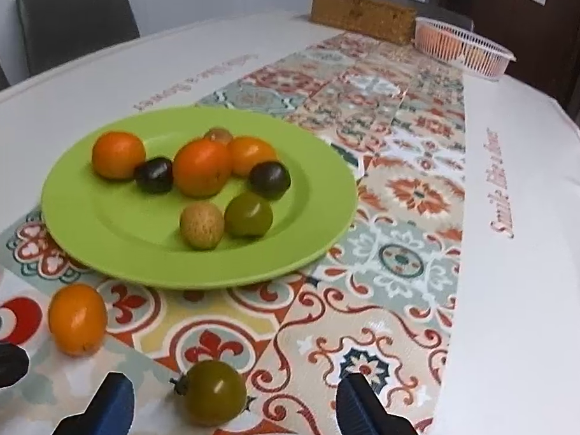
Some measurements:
Can the hand, opened 0.6 in, get around the green tomato located at (213, 390)? Answer in JSON.
=> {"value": false}
Who's closer to the camera, the green tomato located at (213, 390) or the green plate located at (121, 232)? Answer in JSON.
=> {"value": "green tomato"}
